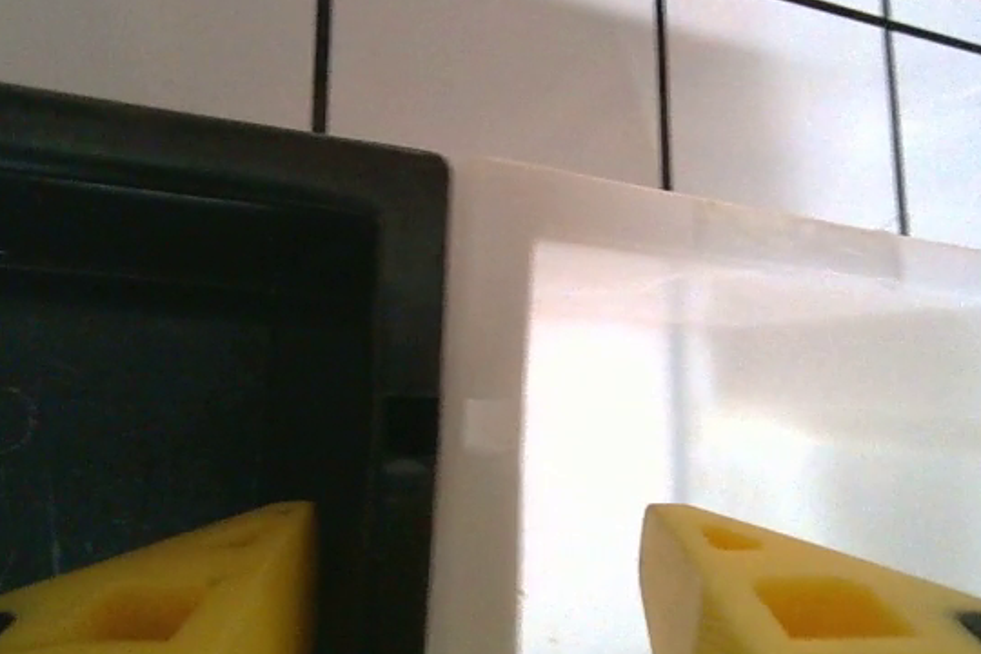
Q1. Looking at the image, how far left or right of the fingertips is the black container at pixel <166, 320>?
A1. Should be 2.5 in to the left.

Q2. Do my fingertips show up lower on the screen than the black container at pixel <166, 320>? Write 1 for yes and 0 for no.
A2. 1.

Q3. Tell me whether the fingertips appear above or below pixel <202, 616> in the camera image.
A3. The fingertips appear above pixel <202, 616> in the camera image.

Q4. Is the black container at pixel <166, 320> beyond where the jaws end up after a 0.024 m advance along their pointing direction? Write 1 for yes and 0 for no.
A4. 1

